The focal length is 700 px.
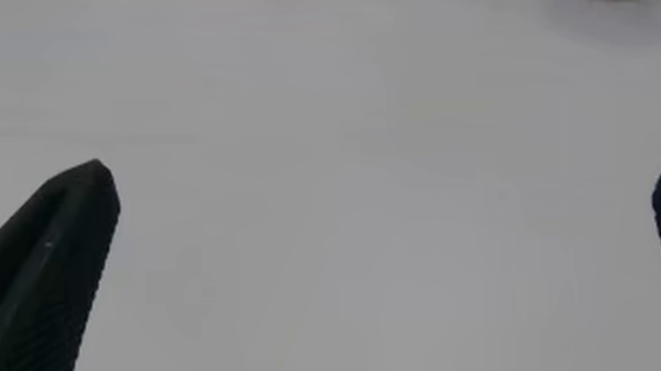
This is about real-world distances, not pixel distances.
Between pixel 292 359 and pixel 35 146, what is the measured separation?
0.557ft

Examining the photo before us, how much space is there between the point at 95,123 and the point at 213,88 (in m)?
0.066

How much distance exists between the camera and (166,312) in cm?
26.7

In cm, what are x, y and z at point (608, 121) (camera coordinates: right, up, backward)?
(15.6, 3.6, -39.2)

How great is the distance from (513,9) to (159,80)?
247 mm

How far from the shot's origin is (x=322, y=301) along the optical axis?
0.909 feet

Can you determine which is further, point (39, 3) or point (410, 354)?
point (39, 3)

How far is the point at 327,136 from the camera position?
359mm

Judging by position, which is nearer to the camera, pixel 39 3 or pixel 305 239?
pixel 305 239

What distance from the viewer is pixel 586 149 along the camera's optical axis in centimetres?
37.0

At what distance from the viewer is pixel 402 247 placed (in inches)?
11.97

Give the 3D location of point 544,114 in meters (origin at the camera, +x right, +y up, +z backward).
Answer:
(0.119, 0.039, -0.391)

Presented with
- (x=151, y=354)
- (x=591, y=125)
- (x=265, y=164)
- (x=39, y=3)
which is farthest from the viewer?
(x=39, y=3)

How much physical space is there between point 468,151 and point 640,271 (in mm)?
102

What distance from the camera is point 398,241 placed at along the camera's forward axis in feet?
1.004

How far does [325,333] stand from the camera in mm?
265

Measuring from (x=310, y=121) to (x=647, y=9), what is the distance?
28.6cm

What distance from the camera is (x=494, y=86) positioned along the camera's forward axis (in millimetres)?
407

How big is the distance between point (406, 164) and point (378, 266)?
72 millimetres

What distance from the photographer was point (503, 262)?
302 mm

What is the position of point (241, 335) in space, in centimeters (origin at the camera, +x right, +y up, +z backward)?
(-3.4, -5.7, -26.1)

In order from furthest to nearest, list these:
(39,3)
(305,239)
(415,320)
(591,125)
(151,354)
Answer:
(39,3)
(591,125)
(305,239)
(415,320)
(151,354)

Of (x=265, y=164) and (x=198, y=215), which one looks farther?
(x=265, y=164)
